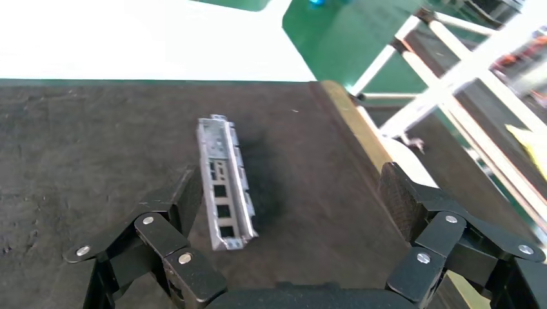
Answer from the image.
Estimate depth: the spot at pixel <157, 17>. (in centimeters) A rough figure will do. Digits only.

49

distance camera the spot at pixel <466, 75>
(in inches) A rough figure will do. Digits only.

16

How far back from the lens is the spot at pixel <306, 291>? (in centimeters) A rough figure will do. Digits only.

7

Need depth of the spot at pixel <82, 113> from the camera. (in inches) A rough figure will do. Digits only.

10

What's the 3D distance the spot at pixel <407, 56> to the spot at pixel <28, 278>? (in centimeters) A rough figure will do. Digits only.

103

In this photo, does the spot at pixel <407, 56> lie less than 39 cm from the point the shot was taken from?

no

